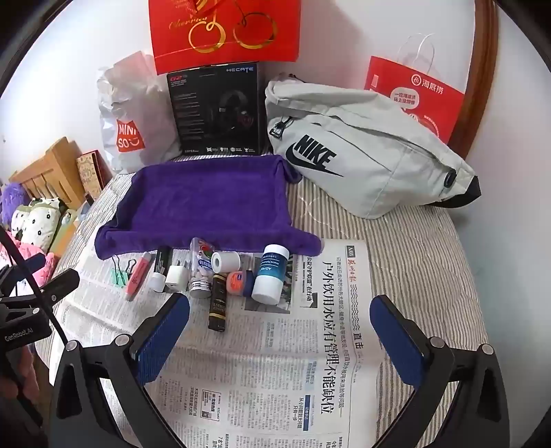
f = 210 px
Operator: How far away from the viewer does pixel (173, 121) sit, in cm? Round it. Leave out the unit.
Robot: 43
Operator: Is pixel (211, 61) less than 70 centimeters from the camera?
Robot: yes
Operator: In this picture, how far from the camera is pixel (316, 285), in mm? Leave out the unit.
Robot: 287
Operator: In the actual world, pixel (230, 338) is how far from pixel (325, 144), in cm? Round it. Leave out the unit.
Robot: 34
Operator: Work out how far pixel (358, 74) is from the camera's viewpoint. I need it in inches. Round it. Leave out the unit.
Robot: 15
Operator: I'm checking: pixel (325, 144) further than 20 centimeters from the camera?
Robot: yes
